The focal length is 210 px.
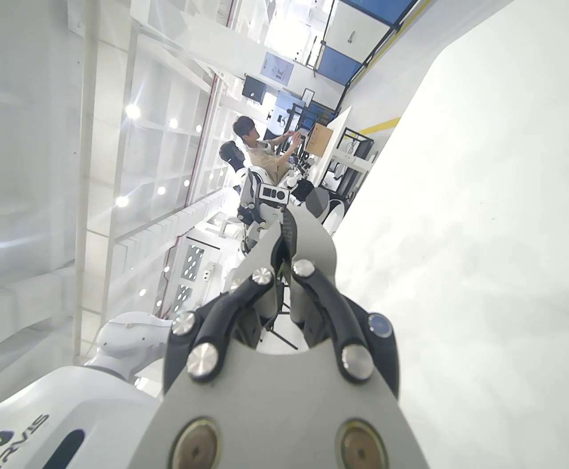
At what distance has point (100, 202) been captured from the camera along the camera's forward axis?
287.9 cm

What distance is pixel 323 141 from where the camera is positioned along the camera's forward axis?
5.413 ft

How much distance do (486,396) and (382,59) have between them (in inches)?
160.71

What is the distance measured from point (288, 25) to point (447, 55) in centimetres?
598.0

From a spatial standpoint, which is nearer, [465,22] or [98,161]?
[465,22]

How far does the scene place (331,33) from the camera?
336.3cm

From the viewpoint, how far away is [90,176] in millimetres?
2752

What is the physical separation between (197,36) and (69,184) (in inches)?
112.40

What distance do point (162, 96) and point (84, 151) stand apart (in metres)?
1.75

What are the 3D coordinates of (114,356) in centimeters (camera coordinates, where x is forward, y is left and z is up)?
(42.5, 37.9, -28.9)

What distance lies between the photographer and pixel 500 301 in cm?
19.2

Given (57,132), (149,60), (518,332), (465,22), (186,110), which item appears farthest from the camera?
(186,110)

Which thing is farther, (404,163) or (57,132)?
(57,132)

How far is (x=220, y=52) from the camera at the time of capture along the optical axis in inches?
119.55

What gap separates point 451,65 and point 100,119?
3684 mm

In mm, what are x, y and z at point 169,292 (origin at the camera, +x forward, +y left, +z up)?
(5261, 3172, -1820)

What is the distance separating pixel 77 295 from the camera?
3150 millimetres

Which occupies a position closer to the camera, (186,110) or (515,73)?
(515,73)

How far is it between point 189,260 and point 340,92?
5.53m

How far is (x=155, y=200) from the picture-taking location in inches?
166.87

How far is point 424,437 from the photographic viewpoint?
206 millimetres

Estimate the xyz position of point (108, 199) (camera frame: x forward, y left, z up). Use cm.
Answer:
(287.6, 264.4, 36.1)

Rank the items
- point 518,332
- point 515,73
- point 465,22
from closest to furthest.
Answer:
1. point 518,332
2. point 515,73
3. point 465,22
